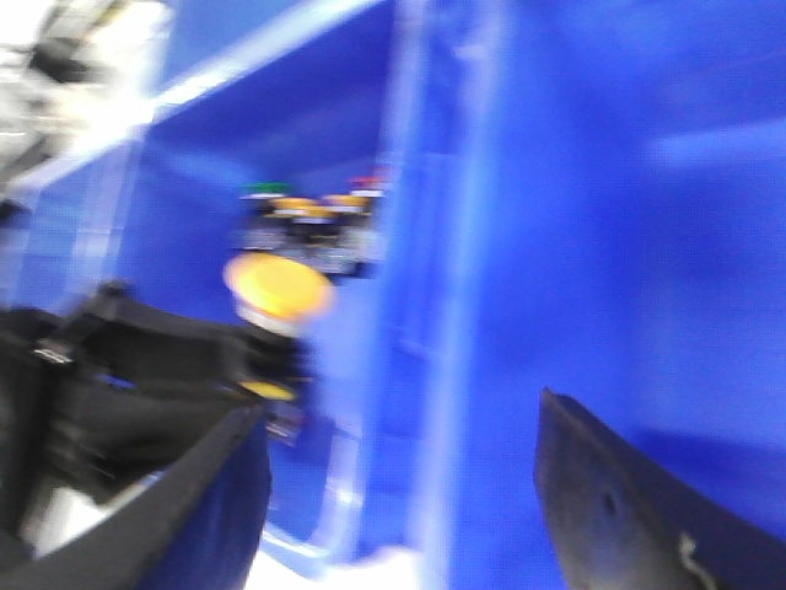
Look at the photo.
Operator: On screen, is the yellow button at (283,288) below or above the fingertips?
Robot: Above.
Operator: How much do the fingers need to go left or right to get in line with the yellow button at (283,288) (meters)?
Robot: 0.047 meters to the left.
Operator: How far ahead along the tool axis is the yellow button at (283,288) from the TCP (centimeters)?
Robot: Roughly 13.1 centimeters.
